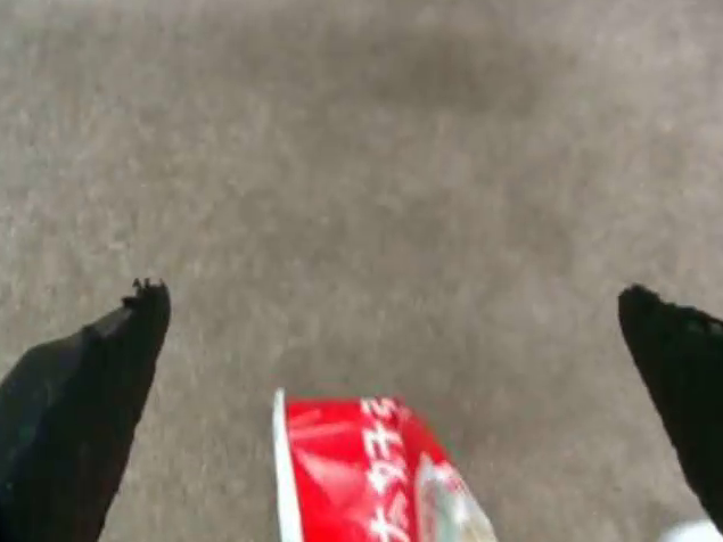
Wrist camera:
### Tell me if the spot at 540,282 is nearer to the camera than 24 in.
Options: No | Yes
Yes

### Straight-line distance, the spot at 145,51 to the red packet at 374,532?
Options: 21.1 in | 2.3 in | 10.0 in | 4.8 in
10.0 in

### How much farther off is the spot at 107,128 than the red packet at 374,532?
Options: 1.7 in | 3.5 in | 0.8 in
3.5 in

